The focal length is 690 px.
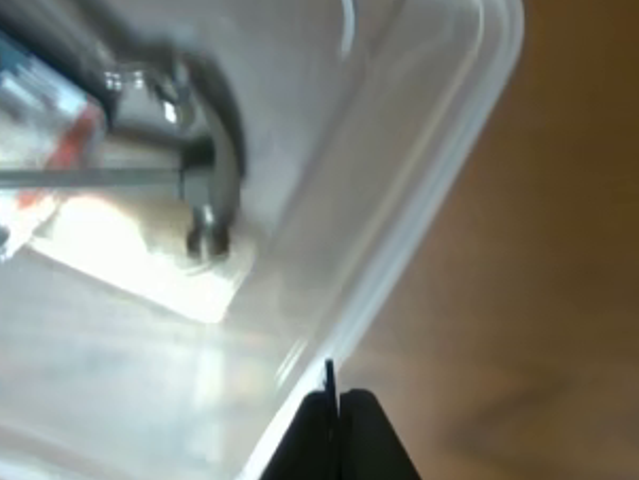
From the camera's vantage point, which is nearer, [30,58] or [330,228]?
[30,58]

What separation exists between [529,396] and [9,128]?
251 mm

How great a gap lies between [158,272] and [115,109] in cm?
7.0

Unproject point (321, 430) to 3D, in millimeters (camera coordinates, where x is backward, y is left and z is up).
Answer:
(-82, 0, -22)

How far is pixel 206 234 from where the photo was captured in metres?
0.28

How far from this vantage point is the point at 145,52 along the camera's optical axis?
9.84 inches

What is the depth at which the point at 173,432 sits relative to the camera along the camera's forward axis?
1.057ft

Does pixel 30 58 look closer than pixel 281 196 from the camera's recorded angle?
Yes

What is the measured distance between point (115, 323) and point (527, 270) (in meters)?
0.18

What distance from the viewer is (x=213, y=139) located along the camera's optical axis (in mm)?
264

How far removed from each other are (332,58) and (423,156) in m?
0.05

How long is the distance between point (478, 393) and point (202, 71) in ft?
0.62

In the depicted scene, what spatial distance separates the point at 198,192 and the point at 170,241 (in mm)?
25

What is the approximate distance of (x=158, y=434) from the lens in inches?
12.69

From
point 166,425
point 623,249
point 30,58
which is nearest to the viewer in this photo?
point 30,58

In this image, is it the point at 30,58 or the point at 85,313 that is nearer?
the point at 30,58

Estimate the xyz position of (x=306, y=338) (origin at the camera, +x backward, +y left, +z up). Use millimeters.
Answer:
(-305, 5, -43)

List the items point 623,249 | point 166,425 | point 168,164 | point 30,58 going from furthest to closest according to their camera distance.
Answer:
1. point 166,425
2. point 623,249
3. point 168,164
4. point 30,58

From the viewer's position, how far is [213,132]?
263mm

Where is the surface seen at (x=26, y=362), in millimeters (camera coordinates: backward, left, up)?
(-303, 126, -52)

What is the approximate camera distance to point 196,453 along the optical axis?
1.076 feet

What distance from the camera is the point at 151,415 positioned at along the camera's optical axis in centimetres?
31.8

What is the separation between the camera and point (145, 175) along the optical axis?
0.883ft
